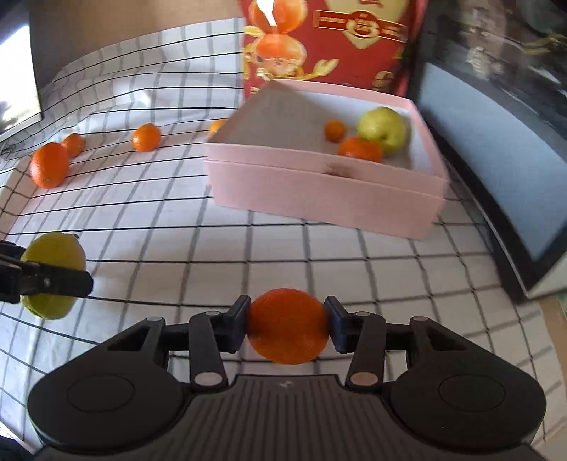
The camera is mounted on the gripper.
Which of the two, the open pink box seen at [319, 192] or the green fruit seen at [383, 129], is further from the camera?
green fruit
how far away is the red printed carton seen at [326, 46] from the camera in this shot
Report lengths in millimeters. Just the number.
273
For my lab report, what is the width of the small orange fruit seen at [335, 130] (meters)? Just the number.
0.029
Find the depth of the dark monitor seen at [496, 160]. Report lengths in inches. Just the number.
7.5
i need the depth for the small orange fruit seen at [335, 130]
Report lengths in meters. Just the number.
0.310
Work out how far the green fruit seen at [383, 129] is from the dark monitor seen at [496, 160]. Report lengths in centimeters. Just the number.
13.4
